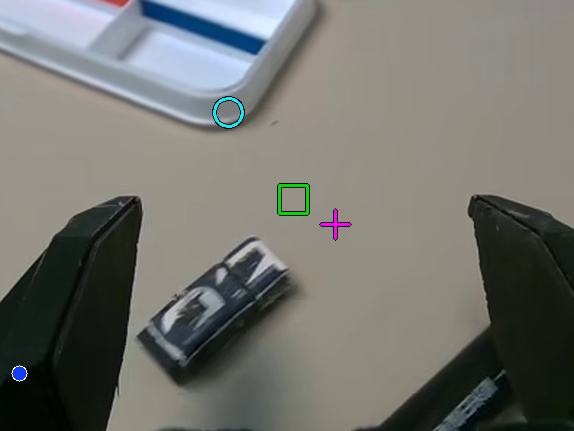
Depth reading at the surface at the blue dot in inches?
I'd say 2.9 inches.
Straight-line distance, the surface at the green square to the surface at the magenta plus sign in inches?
About 0.6 inches apart.
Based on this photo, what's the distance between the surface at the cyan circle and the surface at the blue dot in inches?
Approximately 5.6 inches.
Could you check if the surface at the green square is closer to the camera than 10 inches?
Yes.
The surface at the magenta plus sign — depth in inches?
7.3 inches from the camera.
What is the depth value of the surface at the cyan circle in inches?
Roughly 8.0 inches from the viewpoint.
